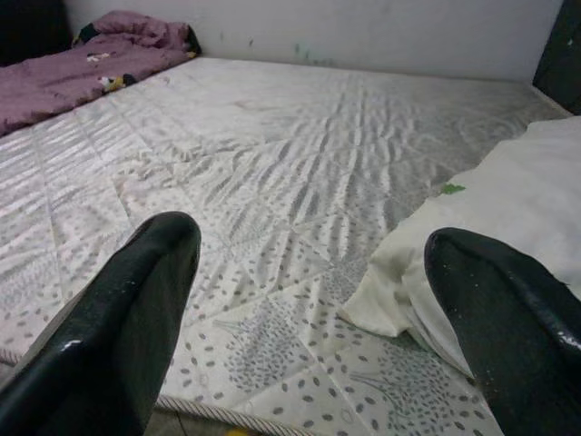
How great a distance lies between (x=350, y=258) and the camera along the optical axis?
0.481 m

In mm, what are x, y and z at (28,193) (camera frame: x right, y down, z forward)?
(-433, -39, 606)

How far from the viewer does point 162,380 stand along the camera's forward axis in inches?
3.24

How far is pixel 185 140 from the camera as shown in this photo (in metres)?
0.785

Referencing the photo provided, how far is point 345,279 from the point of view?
448 mm

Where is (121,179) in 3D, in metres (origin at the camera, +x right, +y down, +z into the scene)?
(-0.295, -0.065, 0.639)

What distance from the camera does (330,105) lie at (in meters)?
1.005

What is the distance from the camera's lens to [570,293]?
2.53 inches

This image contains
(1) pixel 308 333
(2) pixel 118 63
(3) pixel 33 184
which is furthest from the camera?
(2) pixel 118 63

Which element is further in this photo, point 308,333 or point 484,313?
point 308,333

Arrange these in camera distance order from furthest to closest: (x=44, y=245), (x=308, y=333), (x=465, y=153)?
1. (x=465, y=153)
2. (x=44, y=245)
3. (x=308, y=333)

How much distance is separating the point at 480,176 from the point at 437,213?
85 mm

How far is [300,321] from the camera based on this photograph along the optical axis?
391mm

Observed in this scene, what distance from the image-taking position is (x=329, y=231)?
20.81 inches

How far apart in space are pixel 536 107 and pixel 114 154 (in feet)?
3.668

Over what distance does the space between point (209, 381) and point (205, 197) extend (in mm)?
322

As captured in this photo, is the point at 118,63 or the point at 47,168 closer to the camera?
the point at 47,168

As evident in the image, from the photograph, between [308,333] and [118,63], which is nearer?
[308,333]

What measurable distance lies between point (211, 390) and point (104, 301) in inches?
12.12

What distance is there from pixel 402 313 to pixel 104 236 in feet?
1.309

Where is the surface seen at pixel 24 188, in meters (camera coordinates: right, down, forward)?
(-0.450, -0.048, 0.622)

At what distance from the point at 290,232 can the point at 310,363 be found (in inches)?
8.31

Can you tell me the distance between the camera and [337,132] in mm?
849
